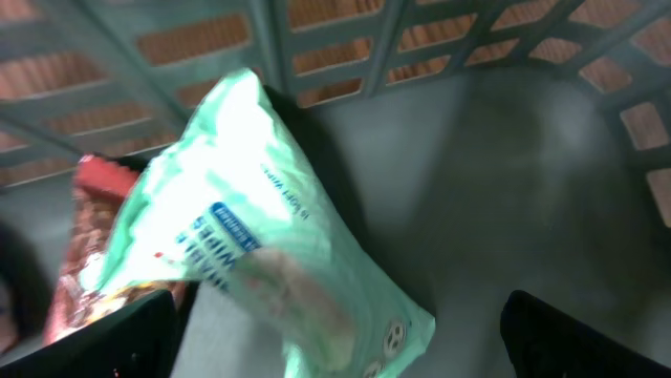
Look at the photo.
From where the picture was taken, the surface at (534, 231) is about 160 millimetres away.
Of the surface at (47, 123) and the surface at (463, 302), the one nearer the lens is the surface at (47, 123).
The camera sees the surface at (43, 224) at a depth of 136 millimetres.
The picture puts the surface at (506, 341) at a depth of 94 millimetres.
Measured point to point, the surface at (534, 231) and the surface at (506, 341) are 84 millimetres apart.
